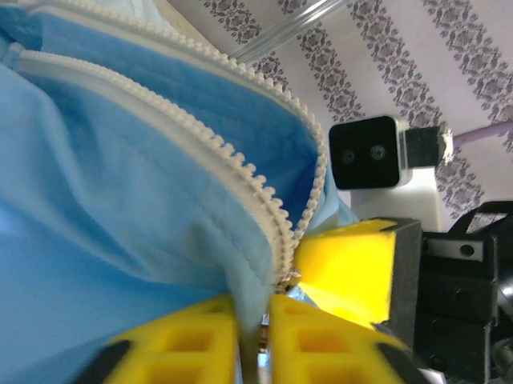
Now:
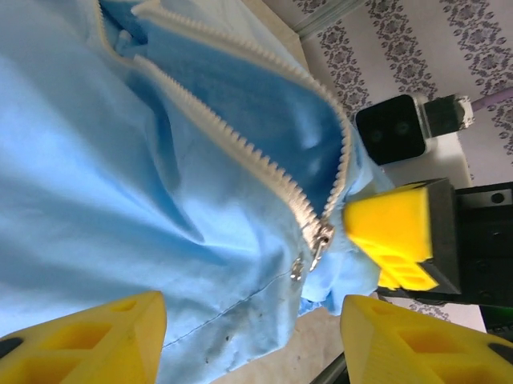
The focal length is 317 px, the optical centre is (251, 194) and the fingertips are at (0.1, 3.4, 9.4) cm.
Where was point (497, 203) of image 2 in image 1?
[465, 256]
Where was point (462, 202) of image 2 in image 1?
[428, 247]
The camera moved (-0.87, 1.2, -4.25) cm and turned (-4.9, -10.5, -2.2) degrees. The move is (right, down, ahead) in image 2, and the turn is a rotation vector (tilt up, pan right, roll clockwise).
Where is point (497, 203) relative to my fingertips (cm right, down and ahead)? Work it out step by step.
Match in image 1: (465, 256)
Lens distortion: small
Without the rotation = (465, 256) rotated by (4.9, 10.5, 2.2) degrees = (556, 246)
Shift in x = 556 - 497 = 59 px
Pixels from centre = 556 - 251 = 305 px
Depth = (focal length * move right - pixels from centre * move ahead) / shift = (317 * (-0.87) - 305 * (-4.25)) / 59 = (-275.79 - (-1296.25)) / 59 = 1020.46 / 59 = 17.3 cm
Right of the camera: about 13.7 cm
Down from the camera: about 0.5 cm
From the fingertips = (right, down, depth) - fingertips = (13.7, 0.5, 17.3) - (0.1, 3.4, 9.4) = (13.6, -2.9, 7.9) cm
Would the fingertips close on that exact spot? no
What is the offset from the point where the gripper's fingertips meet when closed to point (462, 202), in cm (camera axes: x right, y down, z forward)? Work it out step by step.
Match in image 1: (428, 247)
Lens distortion: small
Without the rotation = (428, 247) rotated by (4.9, 10.5, 2.2) degrees = (509, 233)
Shift in x = 509 - 462 = 47 px
Pixels from centre = 509 - 251 = 258 px
Depth = (focal length * move right - pixels from centre * move ahead) / shift = (317 * (-0.87) - 258 * (-4.25)) / 47 = (-275.79 - (-1096.5)) / 47 = 820.71 / 47 = 17.5 cm
Right of the camera: about 11.9 cm
Down from the camera: about 0.4 cm
From the fingertips = (right, down, depth) - fingertips = (11.9, 0.4, 17.5) - (0.1, 3.4, 9.4) = (11.8, -3.0, 8.1) cm
Would the fingertips close on that exact spot? no
